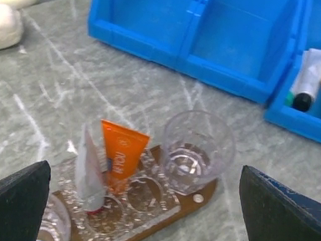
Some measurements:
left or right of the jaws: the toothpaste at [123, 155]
left
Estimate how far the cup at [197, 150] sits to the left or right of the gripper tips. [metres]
0.06 right
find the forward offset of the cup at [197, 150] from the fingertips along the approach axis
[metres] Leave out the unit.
0.19
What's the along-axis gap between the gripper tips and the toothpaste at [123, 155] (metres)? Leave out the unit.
0.10
